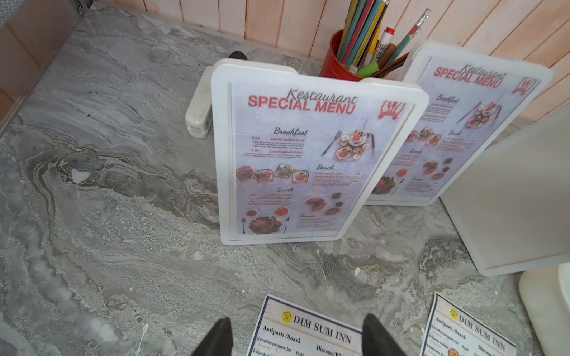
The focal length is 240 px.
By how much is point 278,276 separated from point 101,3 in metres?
0.521

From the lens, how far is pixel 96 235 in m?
0.294

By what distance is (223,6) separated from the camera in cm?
44.3

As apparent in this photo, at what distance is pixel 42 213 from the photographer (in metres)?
0.293

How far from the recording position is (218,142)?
0.192 meters

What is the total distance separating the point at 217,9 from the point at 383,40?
0.983 ft

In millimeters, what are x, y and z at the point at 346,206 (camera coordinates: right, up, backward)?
(74, -33, -284)

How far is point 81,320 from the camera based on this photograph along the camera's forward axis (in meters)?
0.256

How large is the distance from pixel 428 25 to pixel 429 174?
27.9 cm

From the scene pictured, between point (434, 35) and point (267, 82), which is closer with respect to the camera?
point (267, 82)

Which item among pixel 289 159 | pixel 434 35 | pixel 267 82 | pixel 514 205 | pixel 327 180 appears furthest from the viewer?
pixel 434 35

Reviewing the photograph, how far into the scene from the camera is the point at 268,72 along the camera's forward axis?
16.1 cm

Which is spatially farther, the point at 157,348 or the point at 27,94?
the point at 27,94

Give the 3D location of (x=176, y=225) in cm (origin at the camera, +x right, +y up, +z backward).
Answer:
(-13.7, -5.8, -31.3)

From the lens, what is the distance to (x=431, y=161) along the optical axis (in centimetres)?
32.0

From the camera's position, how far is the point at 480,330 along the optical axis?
32.4cm

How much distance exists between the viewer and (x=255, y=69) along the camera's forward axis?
0.159 m

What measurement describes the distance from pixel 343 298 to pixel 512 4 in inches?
20.82

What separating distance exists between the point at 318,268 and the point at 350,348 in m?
0.096

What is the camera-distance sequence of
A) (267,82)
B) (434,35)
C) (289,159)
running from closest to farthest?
(267,82) → (289,159) → (434,35)

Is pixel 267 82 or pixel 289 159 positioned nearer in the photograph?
pixel 267 82

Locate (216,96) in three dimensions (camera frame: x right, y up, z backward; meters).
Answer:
(-0.045, 0.050, -0.166)

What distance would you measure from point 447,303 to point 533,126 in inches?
9.97
